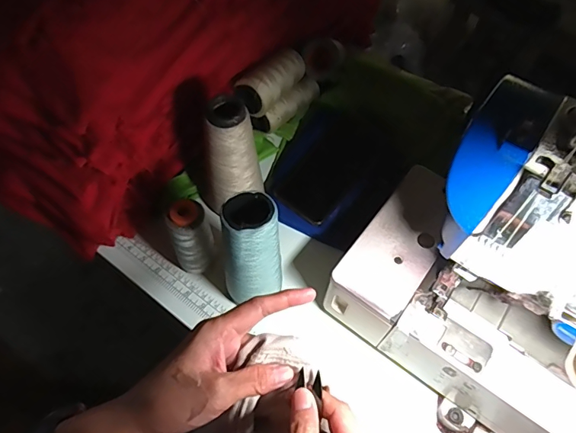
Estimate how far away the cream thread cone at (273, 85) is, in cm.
59.7
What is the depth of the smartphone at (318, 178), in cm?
56.4
